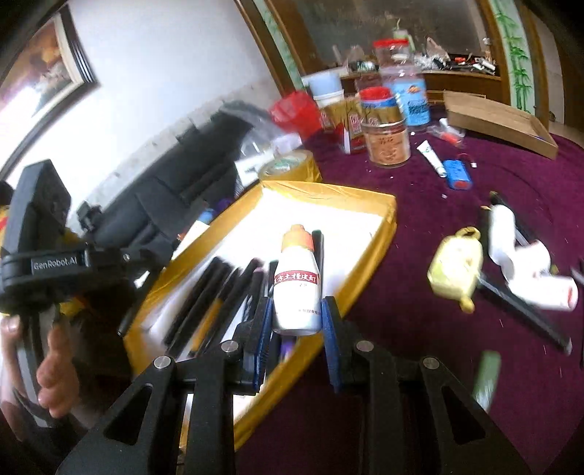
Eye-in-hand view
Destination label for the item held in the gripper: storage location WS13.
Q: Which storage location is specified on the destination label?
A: The specified storage location is WS13.
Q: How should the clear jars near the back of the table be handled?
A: Grip the sides gently and keep upright
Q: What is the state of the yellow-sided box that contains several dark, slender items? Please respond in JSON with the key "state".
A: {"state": "open"}
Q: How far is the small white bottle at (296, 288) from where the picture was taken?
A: 11.5 cm
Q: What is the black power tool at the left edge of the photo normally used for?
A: Drilling holes or driving screws
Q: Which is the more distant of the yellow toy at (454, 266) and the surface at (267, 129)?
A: The surface at (267, 129)
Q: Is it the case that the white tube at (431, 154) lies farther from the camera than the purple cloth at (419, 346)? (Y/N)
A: Y
